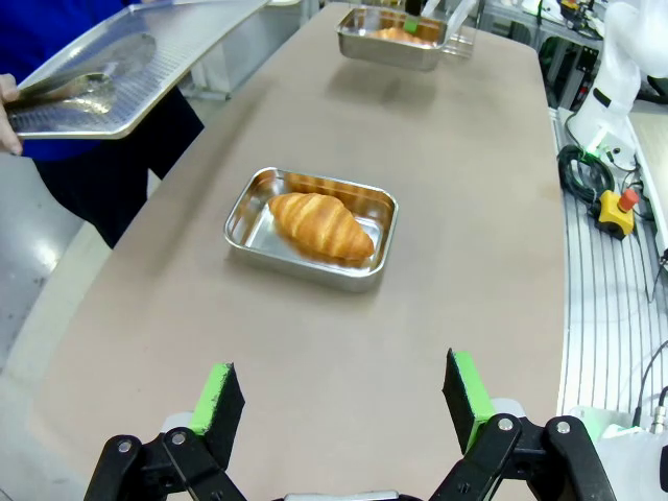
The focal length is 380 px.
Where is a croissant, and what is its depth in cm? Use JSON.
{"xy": [316, 219], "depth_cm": 43.6}
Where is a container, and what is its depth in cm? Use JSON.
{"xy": [374, 204], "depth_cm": 46.8}
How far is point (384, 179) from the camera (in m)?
0.538
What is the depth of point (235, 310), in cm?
42.2
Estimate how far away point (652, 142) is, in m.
0.784
